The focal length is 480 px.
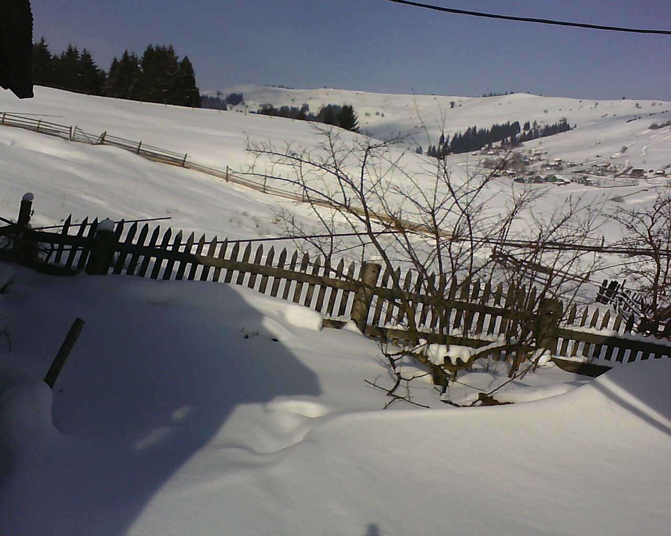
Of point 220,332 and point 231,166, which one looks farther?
point 231,166

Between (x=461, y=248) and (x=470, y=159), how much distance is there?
3.60m

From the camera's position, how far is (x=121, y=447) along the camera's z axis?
284 centimetres

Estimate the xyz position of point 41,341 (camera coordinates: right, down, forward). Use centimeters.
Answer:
(-259, 65, 423)

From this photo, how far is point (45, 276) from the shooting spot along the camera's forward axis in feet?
18.8

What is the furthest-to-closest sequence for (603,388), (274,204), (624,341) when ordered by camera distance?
(274,204) → (624,341) → (603,388)

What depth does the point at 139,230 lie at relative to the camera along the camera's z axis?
1130 cm

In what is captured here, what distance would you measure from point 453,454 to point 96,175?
1586 centimetres

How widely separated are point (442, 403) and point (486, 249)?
2540 mm

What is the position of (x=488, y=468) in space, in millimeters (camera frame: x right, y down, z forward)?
(848, 1109, 2658)

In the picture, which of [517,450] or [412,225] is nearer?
[517,450]

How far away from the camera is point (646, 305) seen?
7.86m

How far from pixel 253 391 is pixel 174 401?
1.92ft

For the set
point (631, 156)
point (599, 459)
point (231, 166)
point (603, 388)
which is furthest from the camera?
point (631, 156)

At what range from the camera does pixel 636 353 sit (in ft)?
20.2

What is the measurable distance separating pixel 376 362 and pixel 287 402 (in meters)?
1.58

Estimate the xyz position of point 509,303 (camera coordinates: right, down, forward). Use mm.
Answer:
(2062, 426, 5703)

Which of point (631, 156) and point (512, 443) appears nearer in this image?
point (512, 443)

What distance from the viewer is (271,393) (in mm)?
3734

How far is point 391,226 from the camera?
502cm

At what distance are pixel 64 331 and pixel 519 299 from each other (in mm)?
4657

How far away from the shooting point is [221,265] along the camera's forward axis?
5.89 m

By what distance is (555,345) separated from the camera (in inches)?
239
